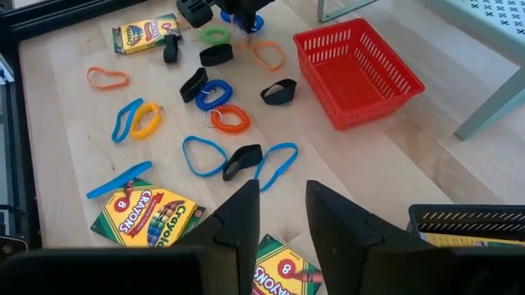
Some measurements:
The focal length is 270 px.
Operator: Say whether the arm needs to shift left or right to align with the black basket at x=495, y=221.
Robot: right
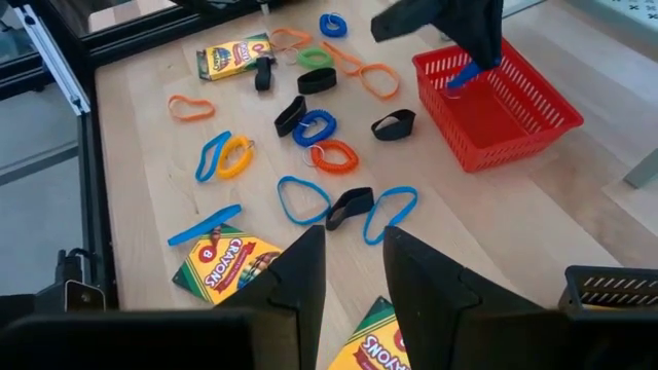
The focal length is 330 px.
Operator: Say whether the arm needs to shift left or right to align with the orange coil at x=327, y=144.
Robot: left
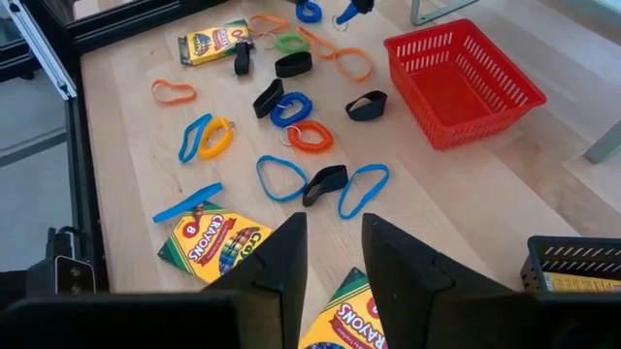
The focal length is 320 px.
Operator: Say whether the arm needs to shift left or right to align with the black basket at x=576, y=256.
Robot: right
